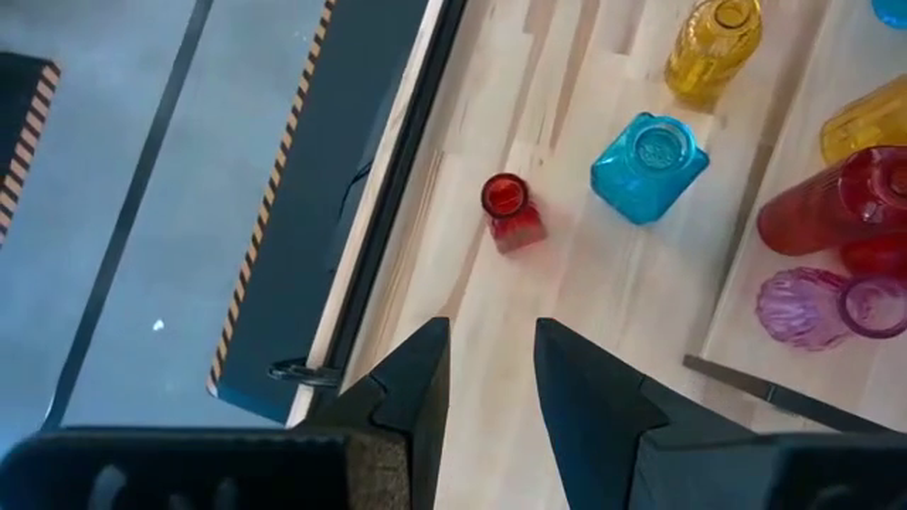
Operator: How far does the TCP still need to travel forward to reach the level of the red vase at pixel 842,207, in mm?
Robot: Roughly 165 mm.
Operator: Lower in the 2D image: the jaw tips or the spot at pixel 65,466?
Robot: The spot at pixel 65,466.
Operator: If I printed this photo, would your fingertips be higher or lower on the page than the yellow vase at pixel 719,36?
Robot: Lower.
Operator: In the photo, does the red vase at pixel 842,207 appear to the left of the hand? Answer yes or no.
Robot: No.
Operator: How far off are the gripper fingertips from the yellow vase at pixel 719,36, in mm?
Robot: Roughly 369 mm.
